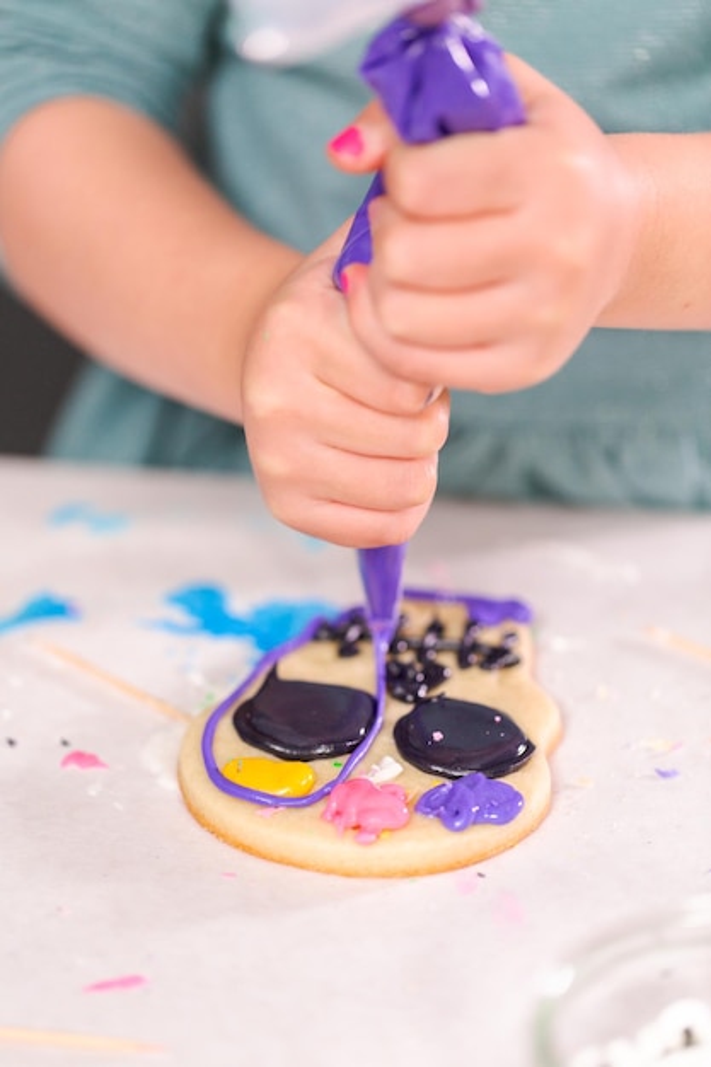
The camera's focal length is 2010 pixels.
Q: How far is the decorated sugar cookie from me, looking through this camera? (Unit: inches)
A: approximately 16.9 inches
